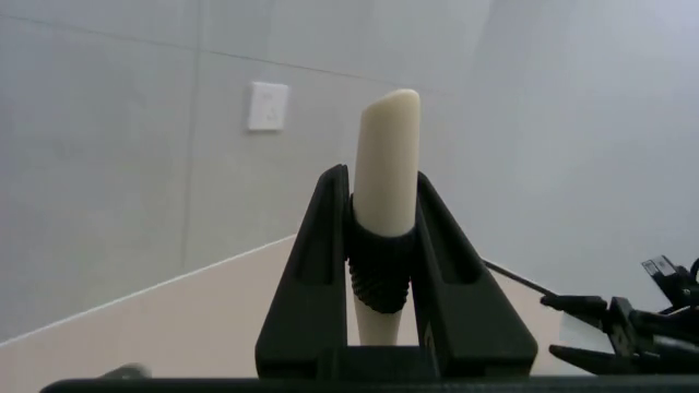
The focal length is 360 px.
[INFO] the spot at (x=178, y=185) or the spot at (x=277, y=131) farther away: The spot at (x=277, y=131)
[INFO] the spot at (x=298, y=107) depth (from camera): 0.664 meters
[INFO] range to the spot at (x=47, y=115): 0.374 meters
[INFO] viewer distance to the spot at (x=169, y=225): 0.547 meters
